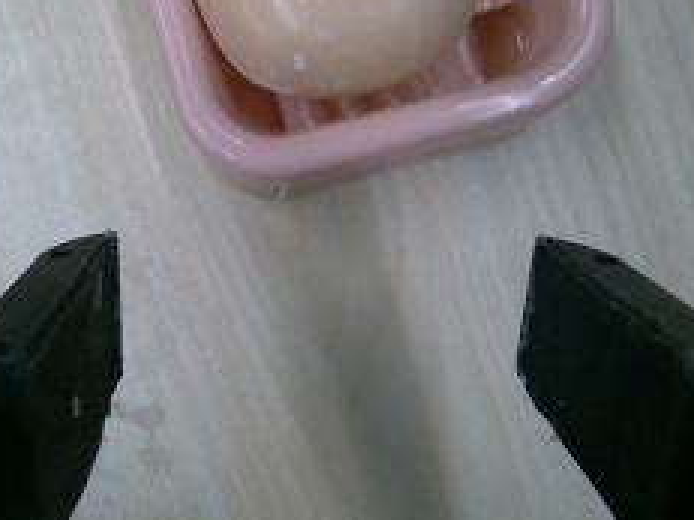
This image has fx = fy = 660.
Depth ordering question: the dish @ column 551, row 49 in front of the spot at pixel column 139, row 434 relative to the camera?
Yes
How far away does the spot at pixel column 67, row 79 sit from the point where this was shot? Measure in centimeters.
14.8 cm
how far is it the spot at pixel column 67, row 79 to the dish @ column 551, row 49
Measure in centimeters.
10.7 cm
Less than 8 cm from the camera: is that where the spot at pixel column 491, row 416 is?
No
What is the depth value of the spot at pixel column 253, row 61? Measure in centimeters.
11.8 cm
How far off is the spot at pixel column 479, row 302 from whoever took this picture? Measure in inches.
6.3 in
